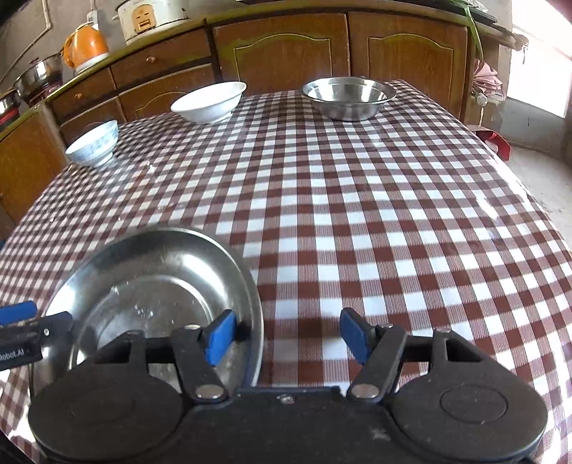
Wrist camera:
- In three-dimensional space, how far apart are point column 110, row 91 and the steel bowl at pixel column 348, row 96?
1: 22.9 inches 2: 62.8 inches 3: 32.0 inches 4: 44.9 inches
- 3
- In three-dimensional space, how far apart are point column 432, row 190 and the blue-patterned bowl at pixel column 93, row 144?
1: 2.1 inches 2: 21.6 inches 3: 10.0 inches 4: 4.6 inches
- 2
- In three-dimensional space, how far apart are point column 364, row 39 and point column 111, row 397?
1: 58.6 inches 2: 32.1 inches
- 2
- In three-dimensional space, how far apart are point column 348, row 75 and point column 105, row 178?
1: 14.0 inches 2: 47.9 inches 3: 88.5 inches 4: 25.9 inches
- 4
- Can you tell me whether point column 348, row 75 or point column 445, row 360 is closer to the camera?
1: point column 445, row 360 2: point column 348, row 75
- 1
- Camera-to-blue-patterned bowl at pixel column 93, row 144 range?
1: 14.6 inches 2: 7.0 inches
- 1
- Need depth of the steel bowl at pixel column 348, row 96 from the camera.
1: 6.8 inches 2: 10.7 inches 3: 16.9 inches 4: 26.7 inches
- 3
